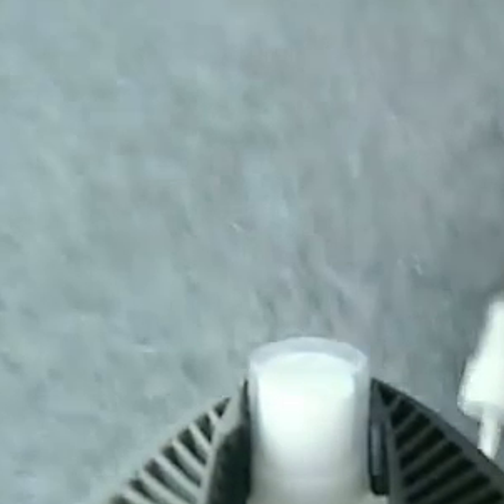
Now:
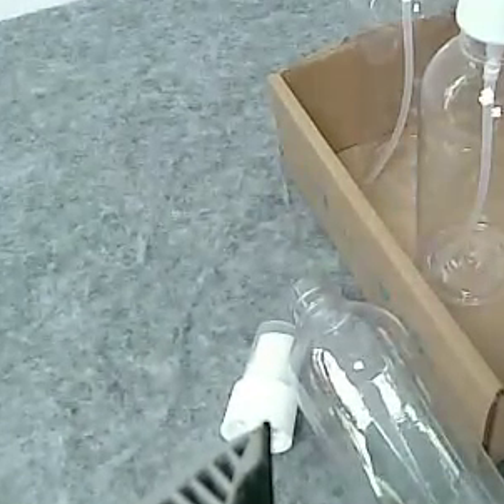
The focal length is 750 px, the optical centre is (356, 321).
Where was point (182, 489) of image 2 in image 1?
on the gripper
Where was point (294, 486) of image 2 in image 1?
hidden
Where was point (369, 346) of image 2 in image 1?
moved
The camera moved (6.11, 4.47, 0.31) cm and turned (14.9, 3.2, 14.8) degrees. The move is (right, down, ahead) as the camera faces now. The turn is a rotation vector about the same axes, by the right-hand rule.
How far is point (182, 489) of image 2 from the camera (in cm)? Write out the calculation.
In image 1: it moves with the camera, so can't triangulate
Estimated depth ≈ 10.6 cm
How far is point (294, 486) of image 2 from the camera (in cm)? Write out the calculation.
In image 1: hidden, so can't triangulate
Estimated depth ≈ 23.9 cm
